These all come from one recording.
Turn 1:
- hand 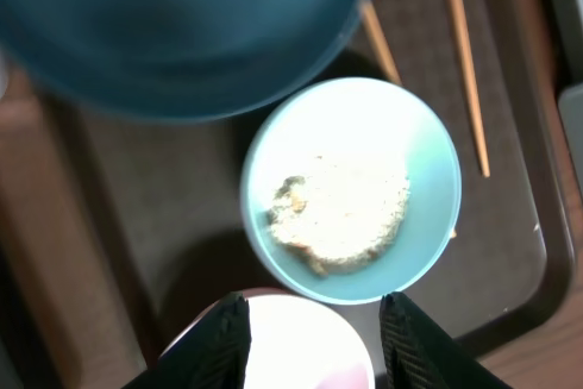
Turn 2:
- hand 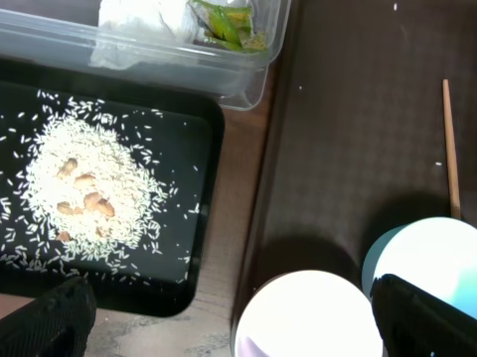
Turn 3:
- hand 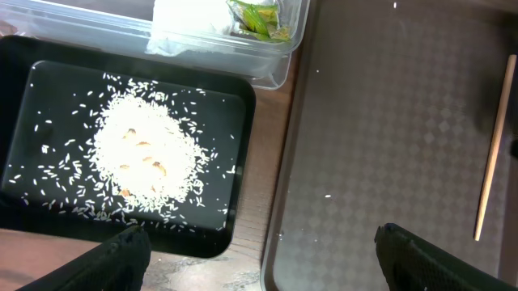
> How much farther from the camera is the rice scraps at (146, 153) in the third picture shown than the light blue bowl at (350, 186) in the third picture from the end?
6 cm
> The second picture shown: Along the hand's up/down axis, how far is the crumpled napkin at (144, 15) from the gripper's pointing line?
up by 8 cm
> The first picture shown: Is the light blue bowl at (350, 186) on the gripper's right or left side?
right
